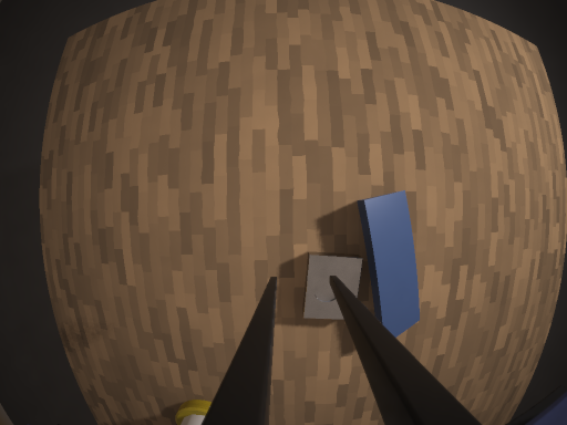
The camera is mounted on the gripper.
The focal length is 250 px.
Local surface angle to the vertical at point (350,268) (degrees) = 90
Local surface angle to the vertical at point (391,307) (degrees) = 65
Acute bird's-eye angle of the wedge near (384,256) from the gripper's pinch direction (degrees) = 78
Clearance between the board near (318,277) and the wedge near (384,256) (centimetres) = 0.9
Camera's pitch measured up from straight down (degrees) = 2
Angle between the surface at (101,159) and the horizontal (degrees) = 0
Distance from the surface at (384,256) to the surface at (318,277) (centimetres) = 6.8
